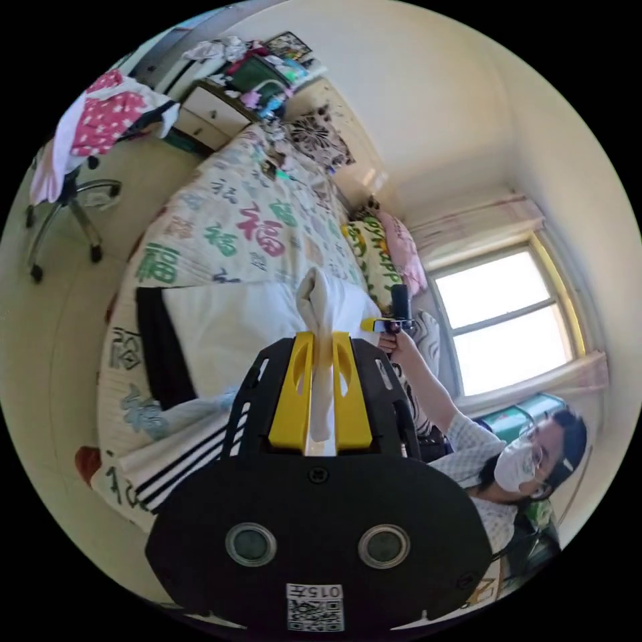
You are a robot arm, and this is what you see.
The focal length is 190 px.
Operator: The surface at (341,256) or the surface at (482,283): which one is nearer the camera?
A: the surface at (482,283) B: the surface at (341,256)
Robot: B
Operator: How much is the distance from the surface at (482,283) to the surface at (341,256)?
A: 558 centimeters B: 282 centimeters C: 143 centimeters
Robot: C
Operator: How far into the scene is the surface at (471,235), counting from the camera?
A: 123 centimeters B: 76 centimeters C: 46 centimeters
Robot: A
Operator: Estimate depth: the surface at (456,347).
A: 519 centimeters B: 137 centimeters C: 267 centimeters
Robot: B
